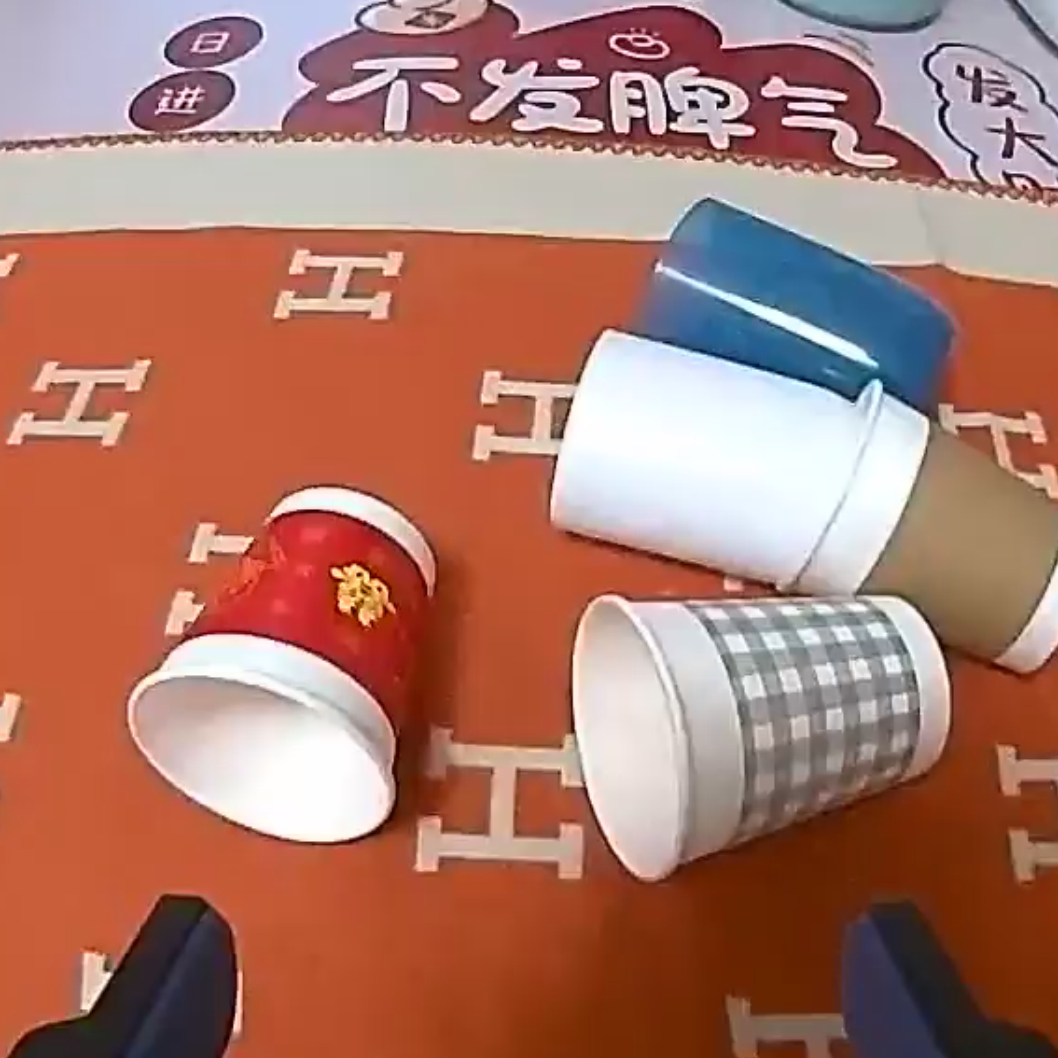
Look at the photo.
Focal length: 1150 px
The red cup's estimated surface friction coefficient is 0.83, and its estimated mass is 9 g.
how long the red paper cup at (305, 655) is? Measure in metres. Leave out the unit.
0.099

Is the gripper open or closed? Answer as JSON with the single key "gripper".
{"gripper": "open"}

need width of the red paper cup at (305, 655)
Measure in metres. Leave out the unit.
0.064

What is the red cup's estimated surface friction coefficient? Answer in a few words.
A coefficient of 0.83

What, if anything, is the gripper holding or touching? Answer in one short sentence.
The gripper isn't holding or touching any of the cups.

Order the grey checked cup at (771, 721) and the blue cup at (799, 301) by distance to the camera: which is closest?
grey checked cup

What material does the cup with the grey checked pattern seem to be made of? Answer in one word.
Paper

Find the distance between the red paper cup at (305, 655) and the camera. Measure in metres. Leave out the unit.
0.282

